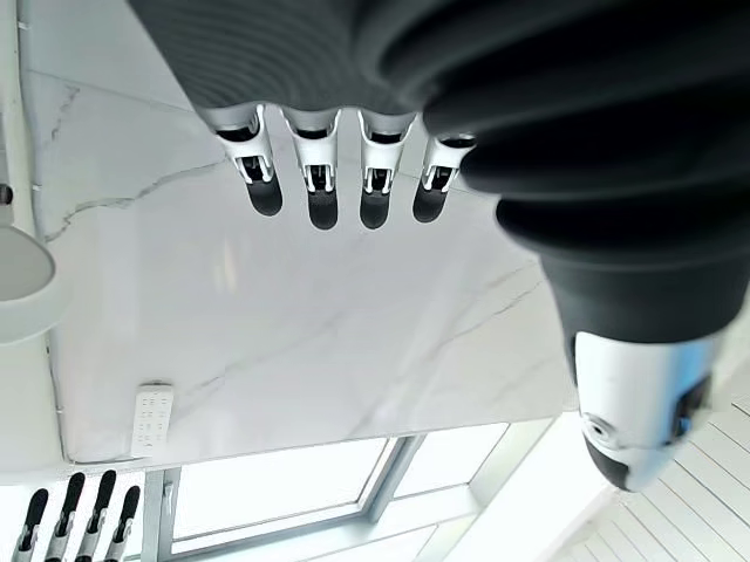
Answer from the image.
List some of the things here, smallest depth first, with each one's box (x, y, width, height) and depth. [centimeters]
- white power strip: [130, 384, 43, 74], 65.8 cm
- window: [173, 439, 214, 103], 120.1 cm

